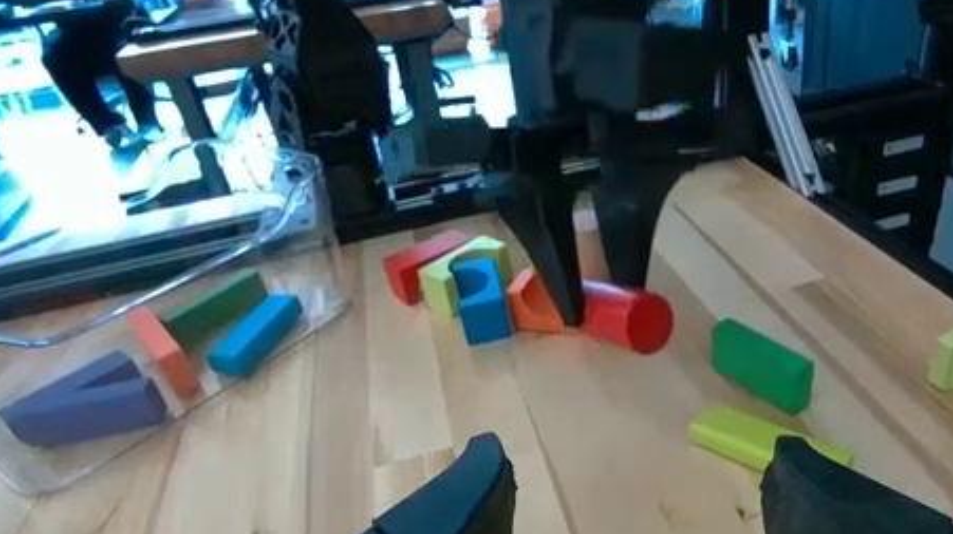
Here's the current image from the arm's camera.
Prompt: If a detector's box slid from the orange bar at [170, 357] onto the red cylinder at [630, 315] by mistake, did it slide right or left?
[A] right [B] left
Response: [A] right

Prompt: After the wrist spins the camera half a turn around its viewing axis, where would the orange bar be relative to the red cylinder at [630, 315]: right or left?
[A] right [B] left
Response: [A] right

